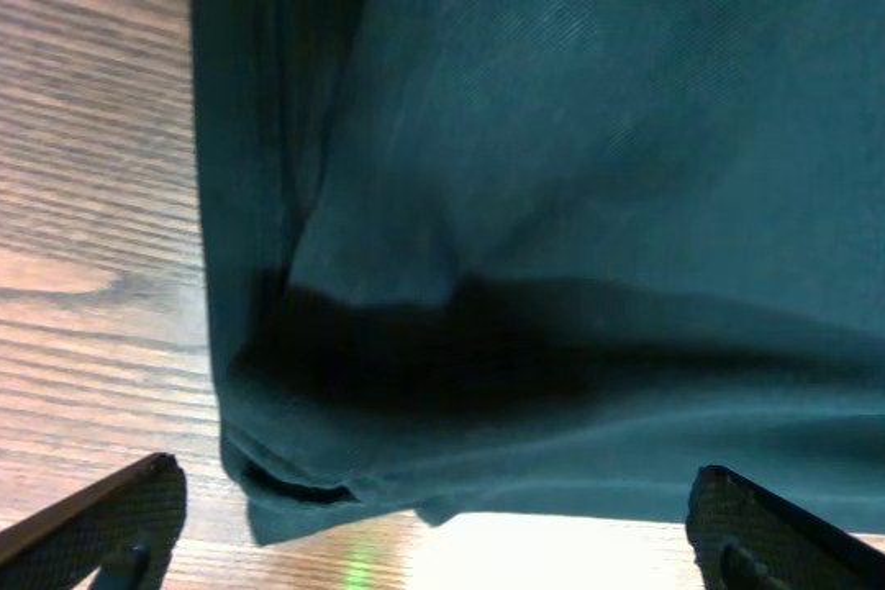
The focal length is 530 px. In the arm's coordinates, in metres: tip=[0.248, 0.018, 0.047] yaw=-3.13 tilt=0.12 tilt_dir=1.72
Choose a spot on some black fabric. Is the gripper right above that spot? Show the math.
Black fabric: pixel (582, 213)
Spot straight below the gripper: (435, 309)
Error right in the image ≈ 0.035 m
Error up in the image ≈ 0.028 m
Image right, in the arm's axes = (cos(yaw), sin(yaw)) = (cos(-3.13), sin(-3.13)) = (-1.000, -0.012)
Image up, in the arm's axes = (-sin(yaw), cos(yaw)) = (0.012, -1.000)
Move = error right · image right + error up · image up = 0.035 · (-1.000, -0.012) + 0.028 · (0.012, -1.000) = (-0.035, -0.028) m
Goal = tip + move = (0.248, 0.018) + (-0.035, -0.028) = (0.213, -0.010) m
Length of the move = √((-0.035)² + (-0.028)²) = 0.045 m
Lined up (within 0.02 m)? 0.045 ≥ 0.02, so no
